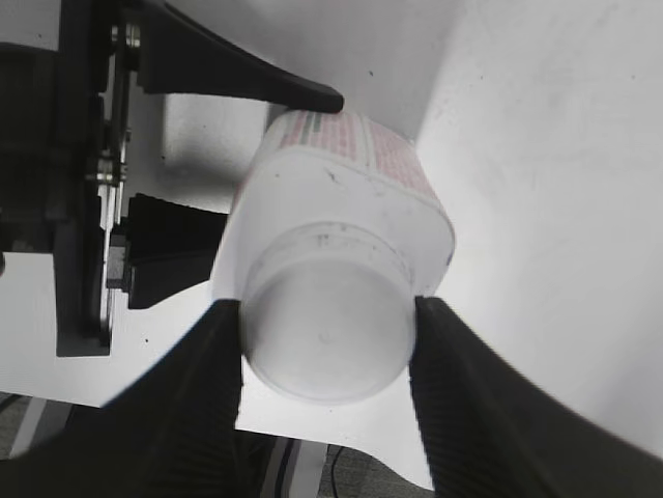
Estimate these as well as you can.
Input: What is the separation between the fingertips and the cap @ [322, 328] in cm?
Output: 1.2cm
